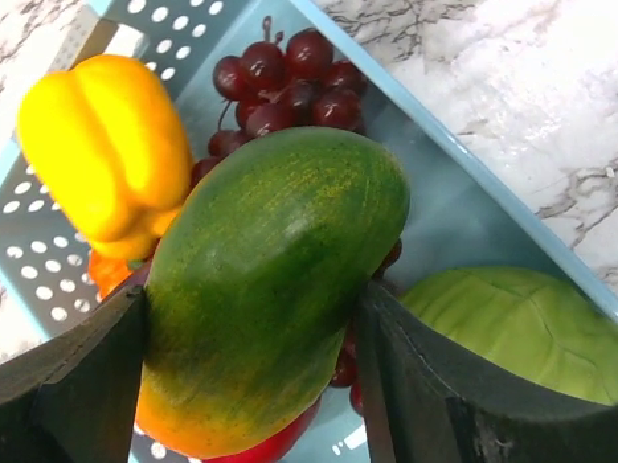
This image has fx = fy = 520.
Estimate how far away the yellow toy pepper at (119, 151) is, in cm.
22.4
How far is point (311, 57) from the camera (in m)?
0.211
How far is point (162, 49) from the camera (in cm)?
26.5
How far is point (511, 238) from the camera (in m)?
0.239
